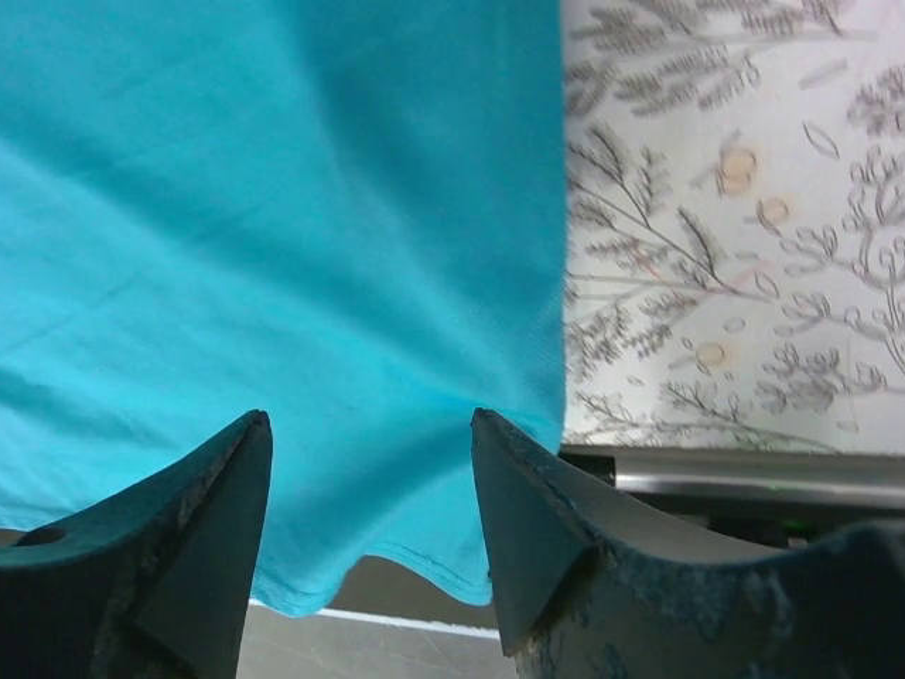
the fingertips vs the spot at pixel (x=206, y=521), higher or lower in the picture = higher
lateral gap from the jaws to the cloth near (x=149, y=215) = 9.0 cm left
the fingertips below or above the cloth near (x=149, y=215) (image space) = below
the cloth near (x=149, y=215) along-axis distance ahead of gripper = 11.7 cm
